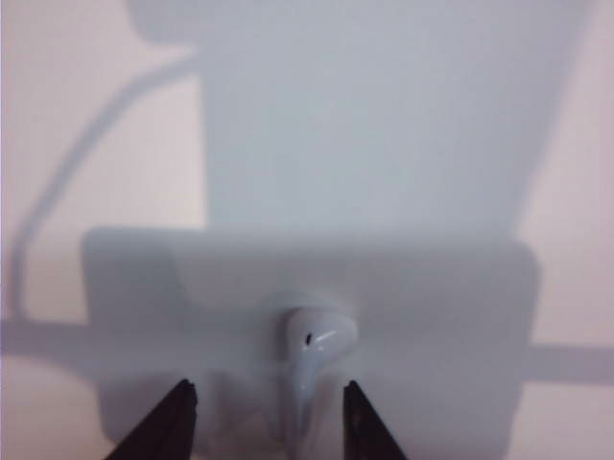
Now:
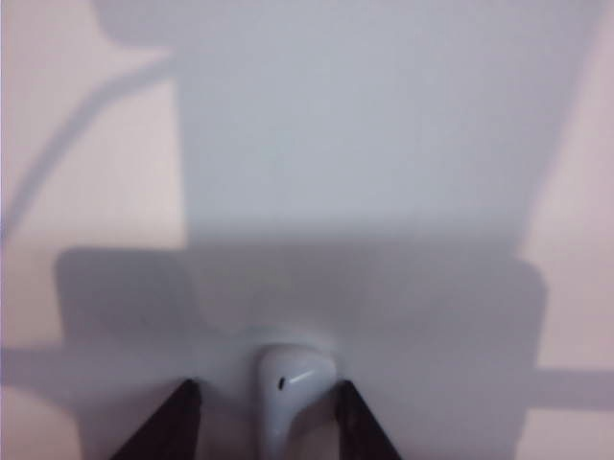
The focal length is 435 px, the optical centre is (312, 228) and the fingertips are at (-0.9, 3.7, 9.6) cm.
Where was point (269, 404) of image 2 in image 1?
[296, 359]
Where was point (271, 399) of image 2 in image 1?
[298, 354]
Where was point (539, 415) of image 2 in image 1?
[535, 388]
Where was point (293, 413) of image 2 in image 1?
[318, 369]
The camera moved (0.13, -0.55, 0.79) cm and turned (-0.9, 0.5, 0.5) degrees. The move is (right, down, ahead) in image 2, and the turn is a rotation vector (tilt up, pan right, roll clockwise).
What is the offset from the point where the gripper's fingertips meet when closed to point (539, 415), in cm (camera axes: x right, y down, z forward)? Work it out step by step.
In image 1: (535, 388)
Lens distortion: small
Without the rotation = (535, 388) rotated by (0.9, -0.5, -0.5) degrees = (530, 378)
Disparity in y = 378 - 415 = -37 px
Pixels from centre = 378 - 228 = 150 px
Depth = (focal length * move down - pixels from centre * move ahead) / disparity = (435 * (-0.55) - 150 * 0.79) / (-37) = (-239.25 - 118.5) / (-37) = -357.75 / (-37) = 9.7 cm
Right of the camera = (x - centre x) * depth / focal length = (539 - 312) * 9.7 / 435 = 5.1 cm
Down from the camera = (y - centre y) * depth / focal length = (415 - 228) * 9.7 / 435 = 4.2 cm
Offset = (right, down, depth) - fingertips = (5.1, 4.2, 9.7) - (-0.9, 3.7, 9.6) = (6.0, 0.5, 0.1) cm
Between the fingers? no
